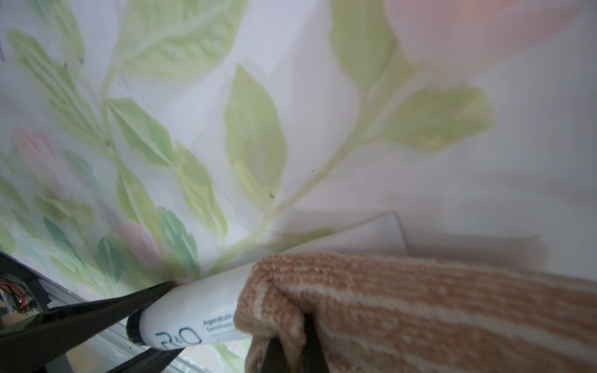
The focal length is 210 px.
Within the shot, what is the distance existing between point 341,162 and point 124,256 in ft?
0.57

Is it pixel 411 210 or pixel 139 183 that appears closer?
pixel 411 210

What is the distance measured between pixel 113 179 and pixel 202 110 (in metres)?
0.08

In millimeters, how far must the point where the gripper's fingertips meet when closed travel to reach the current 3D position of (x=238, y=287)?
30

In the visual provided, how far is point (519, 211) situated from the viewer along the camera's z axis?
6.3 cm

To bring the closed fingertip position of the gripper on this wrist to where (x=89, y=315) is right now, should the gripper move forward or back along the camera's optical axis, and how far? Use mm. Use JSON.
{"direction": "forward", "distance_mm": 20}

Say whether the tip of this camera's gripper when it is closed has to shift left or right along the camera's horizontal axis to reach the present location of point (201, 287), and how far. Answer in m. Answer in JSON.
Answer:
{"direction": "left", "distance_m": 0.051}

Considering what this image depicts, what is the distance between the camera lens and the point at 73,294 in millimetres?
230

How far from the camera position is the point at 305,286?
0.253ft

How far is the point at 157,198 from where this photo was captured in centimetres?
11.5

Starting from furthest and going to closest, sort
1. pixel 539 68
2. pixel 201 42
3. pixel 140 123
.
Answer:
pixel 140 123
pixel 201 42
pixel 539 68

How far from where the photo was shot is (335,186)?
7.8 cm

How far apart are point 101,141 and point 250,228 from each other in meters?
0.09

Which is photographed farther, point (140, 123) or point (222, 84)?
point (140, 123)

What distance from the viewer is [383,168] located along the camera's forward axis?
7.0cm

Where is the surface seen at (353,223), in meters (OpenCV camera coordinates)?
(0.024, 0.012, 0.083)

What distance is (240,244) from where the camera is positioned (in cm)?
10.9

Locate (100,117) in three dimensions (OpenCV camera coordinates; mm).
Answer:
(-95, -34, 103)

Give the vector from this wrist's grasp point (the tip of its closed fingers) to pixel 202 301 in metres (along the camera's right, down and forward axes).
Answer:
(-0.049, 0.003, 0.014)

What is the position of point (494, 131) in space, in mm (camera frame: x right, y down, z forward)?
(55, -15, 57)

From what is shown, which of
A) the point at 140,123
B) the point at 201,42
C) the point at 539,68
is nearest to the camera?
the point at 539,68

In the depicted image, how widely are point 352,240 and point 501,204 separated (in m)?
0.05

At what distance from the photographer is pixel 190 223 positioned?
0.12 m

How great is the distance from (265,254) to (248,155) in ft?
0.16

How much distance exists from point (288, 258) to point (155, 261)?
114 millimetres

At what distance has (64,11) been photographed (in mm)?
83
